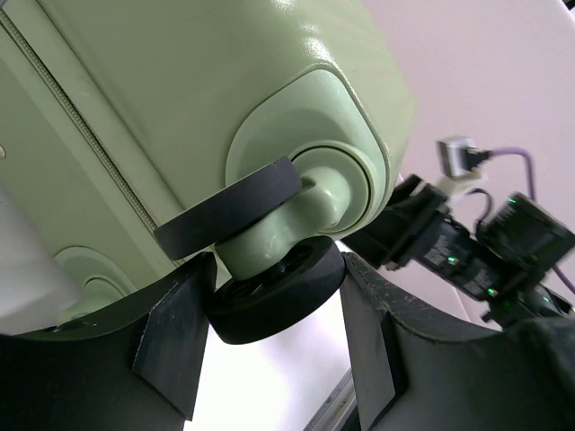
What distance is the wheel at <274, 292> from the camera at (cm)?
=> 11 cm.
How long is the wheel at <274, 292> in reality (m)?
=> 0.05 m.
